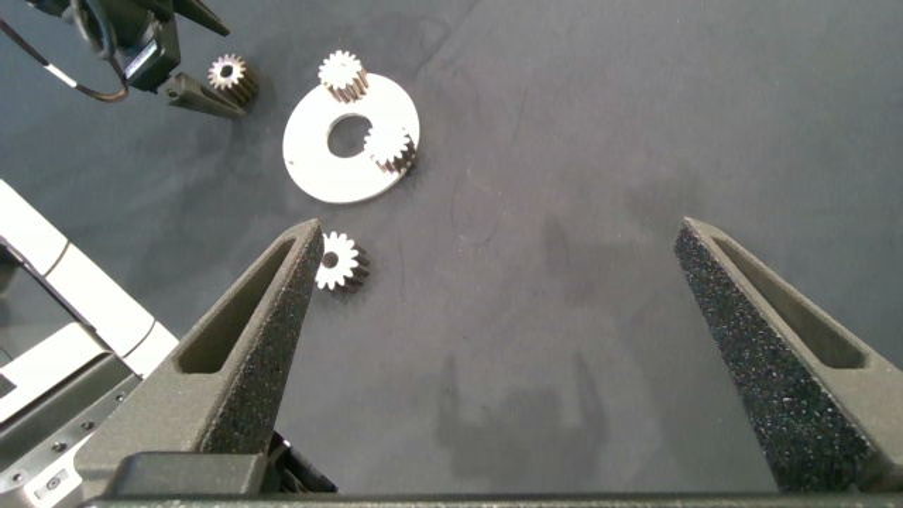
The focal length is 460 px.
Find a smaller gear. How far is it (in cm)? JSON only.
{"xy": [343, 270], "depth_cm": 39.3}
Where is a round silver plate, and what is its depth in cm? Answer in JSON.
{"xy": [340, 178], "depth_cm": 43.9}
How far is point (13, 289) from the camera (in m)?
0.489
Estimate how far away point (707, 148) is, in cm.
40.1
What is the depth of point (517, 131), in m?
0.432
